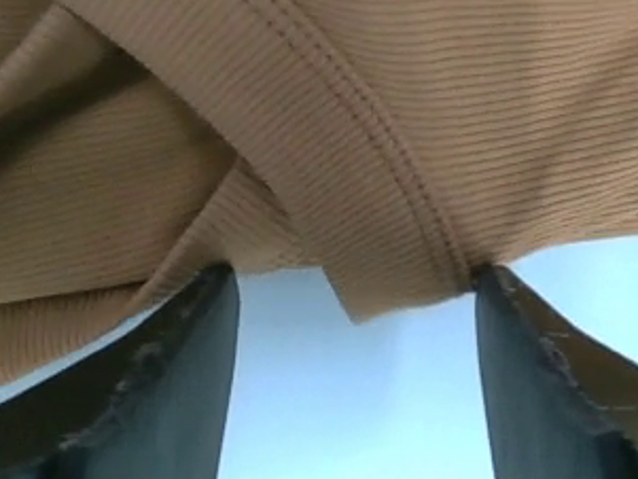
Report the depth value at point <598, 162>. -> It's 139 millimeters away.
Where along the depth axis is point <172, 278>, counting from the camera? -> 143 millimeters, roughly.
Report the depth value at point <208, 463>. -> Close to 130 millimeters.
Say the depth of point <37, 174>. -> The camera is 140 millimeters from point <37, 174>.
